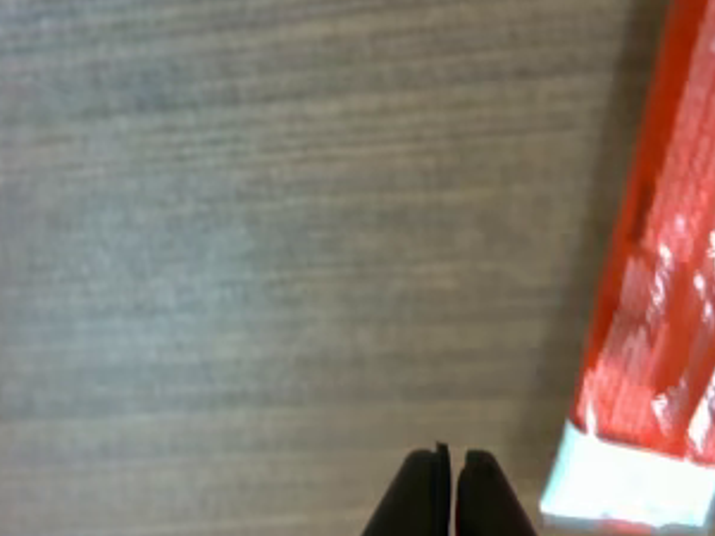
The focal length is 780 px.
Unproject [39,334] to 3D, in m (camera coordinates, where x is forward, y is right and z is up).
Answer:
(0.151, -0.058, -0.012)

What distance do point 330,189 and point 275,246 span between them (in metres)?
0.01

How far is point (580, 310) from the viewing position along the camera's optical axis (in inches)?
5.21

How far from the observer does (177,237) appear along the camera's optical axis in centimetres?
13.4

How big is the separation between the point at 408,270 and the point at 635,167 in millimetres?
42

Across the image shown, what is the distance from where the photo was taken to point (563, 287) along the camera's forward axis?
0.13 meters

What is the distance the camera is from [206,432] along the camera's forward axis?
163 mm

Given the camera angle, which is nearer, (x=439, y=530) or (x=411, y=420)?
(x=439, y=530)

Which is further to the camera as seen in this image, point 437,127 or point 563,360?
point 563,360

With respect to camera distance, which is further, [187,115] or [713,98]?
[187,115]

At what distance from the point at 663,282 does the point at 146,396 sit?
0.10m

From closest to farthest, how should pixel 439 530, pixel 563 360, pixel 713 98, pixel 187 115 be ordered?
pixel 439 530, pixel 713 98, pixel 187 115, pixel 563 360

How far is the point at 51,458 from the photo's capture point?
173mm

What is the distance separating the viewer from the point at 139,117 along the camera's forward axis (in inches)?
4.75

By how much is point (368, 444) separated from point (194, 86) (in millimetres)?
80

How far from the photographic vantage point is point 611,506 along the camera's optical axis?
0.14 meters

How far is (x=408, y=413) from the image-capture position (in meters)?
0.15

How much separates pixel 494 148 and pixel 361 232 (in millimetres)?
27

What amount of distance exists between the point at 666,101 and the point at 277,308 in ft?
0.24

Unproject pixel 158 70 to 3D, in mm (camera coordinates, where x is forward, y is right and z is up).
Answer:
(115, -29, 29)

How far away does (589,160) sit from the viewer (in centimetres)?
11.5

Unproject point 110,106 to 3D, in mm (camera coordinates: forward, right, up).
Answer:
(120, -37, 25)

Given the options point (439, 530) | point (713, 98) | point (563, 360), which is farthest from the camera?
point (563, 360)
